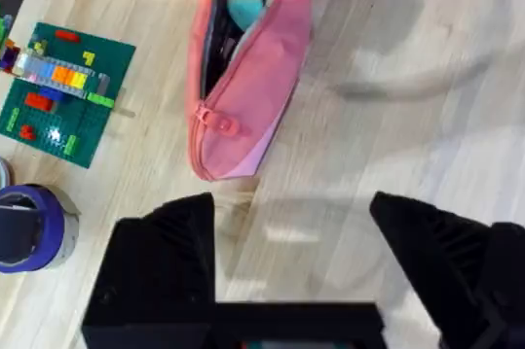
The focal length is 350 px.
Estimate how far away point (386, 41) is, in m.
0.355
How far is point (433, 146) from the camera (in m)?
0.329
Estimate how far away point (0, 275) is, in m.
0.444
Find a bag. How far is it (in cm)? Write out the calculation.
Position in the image: (240, 90)
Opposite edges: (239, 176), (251, 27)
Span in pixels = √((251 − 239)² + (176 − 27)²) = 149 px
Physical span ≈ 13.8 cm
Depth = focal length × physical span ÷ span in pixels = 350 × 13.8 ÷ 149 = 32.4 cm
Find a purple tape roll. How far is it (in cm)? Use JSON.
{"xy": [32, 192], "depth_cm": 38.6}
